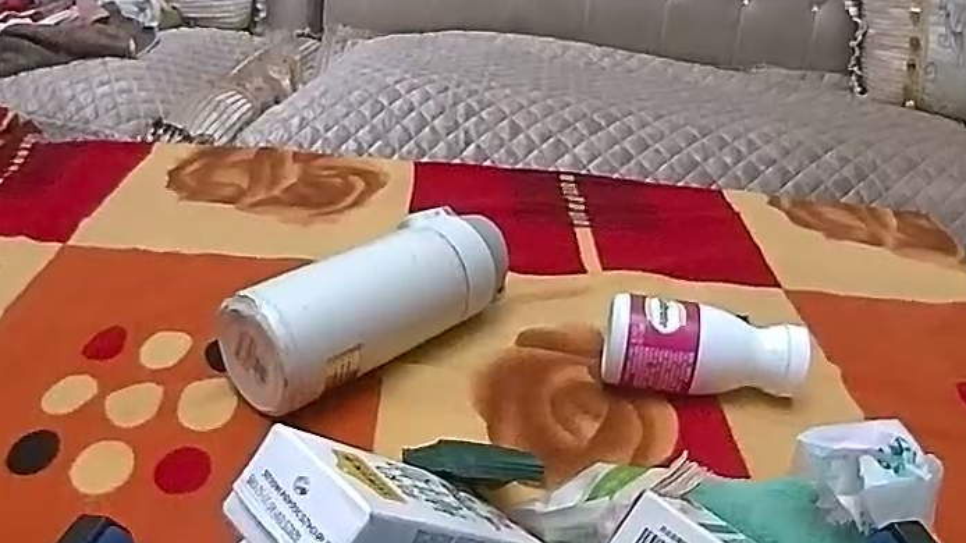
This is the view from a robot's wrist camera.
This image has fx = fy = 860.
Which direction, right or left as seen by the camera, moves the small pink-labelled bottle at (x=693, y=348) horizontally farther from the white flask at (x=359, y=313)?
Answer:
right
Suppose the robot picks up the white flask at (x=359, y=313), then the small pink-labelled bottle at (x=693, y=348). Which way does its hand move between the picks, left or right?
Answer:
right
